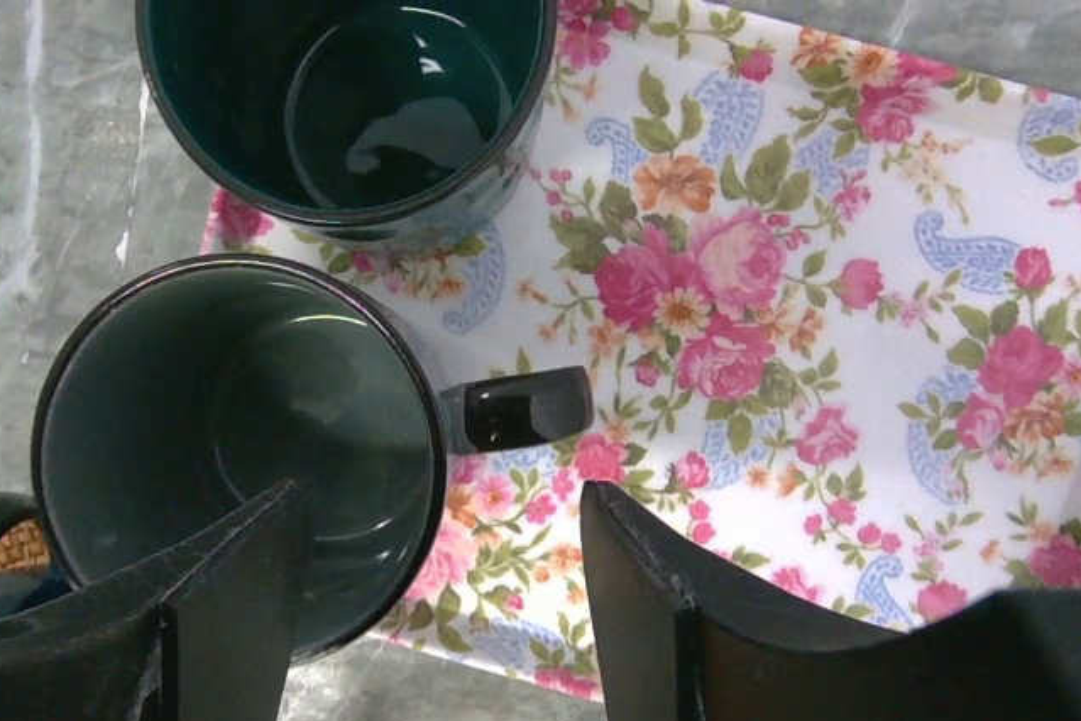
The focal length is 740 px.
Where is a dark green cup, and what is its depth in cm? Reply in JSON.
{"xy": [349, 109], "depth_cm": 23.1}
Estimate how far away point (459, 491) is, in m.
0.242
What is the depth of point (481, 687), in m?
0.250
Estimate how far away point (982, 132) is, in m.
0.226
